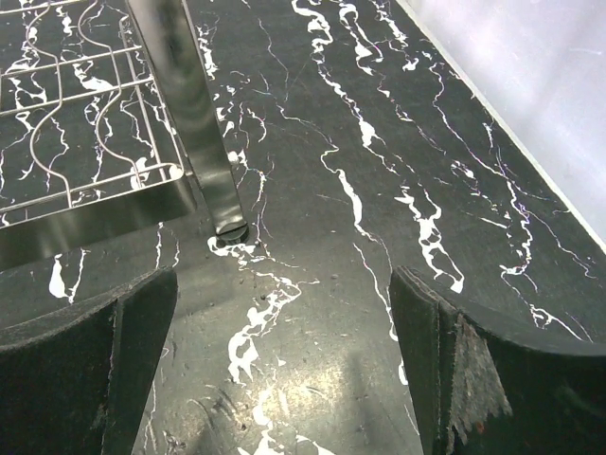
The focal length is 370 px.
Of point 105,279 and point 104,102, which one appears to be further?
point 104,102

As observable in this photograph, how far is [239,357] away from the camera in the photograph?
8.16 inches

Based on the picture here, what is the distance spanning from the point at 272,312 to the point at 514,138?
266mm

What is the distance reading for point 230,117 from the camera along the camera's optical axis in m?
0.307

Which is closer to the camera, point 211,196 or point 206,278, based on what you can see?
point 211,196

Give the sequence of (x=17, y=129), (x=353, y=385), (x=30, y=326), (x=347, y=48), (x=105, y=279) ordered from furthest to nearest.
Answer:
(x=347, y=48) > (x=17, y=129) > (x=105, y=279) > (x=353, y=385) > (x=30, y=326)

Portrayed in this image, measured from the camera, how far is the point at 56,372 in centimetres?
7.3

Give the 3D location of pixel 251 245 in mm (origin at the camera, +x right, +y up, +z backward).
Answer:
(-34, -9, -245)

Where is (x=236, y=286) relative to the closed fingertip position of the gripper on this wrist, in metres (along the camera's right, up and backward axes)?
(-0.033, -0.017, -0.080)

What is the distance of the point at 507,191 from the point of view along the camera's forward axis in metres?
0.272

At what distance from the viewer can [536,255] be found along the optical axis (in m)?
0.245

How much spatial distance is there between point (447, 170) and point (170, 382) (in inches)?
9.28

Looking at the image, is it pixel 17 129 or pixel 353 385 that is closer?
pixel 353 385

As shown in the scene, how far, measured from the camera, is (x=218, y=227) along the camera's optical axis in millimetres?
239

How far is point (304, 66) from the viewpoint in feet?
1.125

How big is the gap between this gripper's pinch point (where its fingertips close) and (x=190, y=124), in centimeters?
7.8

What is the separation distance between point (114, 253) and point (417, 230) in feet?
0.658

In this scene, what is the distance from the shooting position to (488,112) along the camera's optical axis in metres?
0.316

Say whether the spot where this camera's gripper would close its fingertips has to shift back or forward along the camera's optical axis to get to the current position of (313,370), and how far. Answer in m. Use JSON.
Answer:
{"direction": "forward", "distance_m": 0.055}

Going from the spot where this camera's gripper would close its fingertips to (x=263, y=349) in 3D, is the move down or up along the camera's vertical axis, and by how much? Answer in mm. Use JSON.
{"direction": "down", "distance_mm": 50}

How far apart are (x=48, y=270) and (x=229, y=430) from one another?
151 mm

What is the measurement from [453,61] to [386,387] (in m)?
0.328

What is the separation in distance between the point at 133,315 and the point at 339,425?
131 mm

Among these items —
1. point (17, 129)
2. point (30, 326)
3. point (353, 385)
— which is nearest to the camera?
point (30, 326)

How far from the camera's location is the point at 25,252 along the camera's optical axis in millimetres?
175

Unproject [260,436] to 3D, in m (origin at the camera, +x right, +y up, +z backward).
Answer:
(-0.022, -0.104, -0.187)

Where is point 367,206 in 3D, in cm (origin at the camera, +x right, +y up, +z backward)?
(4.5, 1.7, -26.2)
